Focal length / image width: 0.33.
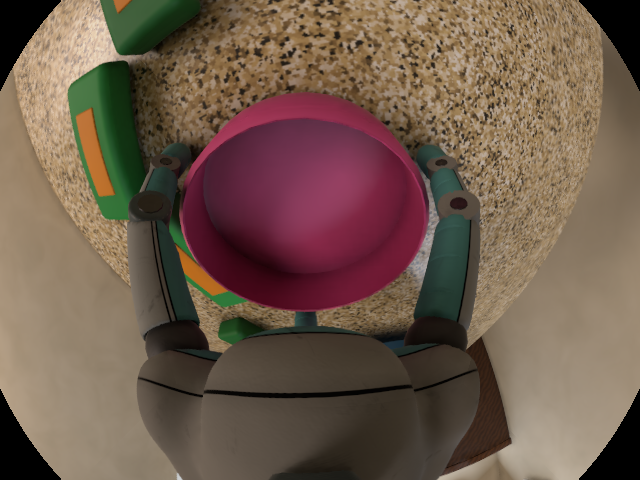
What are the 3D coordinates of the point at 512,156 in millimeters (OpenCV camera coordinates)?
(185, -80, 133)

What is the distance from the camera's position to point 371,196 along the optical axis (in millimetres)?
161

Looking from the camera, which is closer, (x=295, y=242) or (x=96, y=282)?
(x=295, y=242)

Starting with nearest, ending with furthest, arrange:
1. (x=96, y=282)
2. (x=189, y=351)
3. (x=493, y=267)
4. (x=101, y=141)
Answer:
(x=189, y=351)
(x=101, y=141)
(x=493, y=267)
(x=96, y=282)

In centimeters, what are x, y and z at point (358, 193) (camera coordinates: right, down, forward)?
(3.0, -3.6, 15.9)

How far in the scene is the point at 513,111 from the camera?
0.104 metres

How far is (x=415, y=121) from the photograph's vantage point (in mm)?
123

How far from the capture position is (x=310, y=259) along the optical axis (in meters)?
0.206

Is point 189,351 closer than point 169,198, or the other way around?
point 189,351

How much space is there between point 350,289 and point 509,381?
5.849ft

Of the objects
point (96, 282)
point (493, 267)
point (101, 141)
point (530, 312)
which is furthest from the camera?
point (96, 282)

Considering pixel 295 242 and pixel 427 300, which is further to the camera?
pixel 295 242

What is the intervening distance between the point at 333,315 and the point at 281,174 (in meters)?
0.223

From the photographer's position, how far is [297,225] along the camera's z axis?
0.177 m

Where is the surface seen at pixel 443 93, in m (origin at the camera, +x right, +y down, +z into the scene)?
(0.086, -0.103, 0.106)

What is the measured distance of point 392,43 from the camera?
86 millimetres

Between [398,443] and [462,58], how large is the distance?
191 millimetres

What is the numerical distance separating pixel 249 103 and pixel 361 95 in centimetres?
7.2

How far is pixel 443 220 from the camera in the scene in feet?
0.272

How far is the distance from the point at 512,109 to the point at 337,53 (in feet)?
0.508

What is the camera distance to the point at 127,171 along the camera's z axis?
0.343 ft

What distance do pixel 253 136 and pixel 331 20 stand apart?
0.092 m

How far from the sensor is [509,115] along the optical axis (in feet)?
0.352
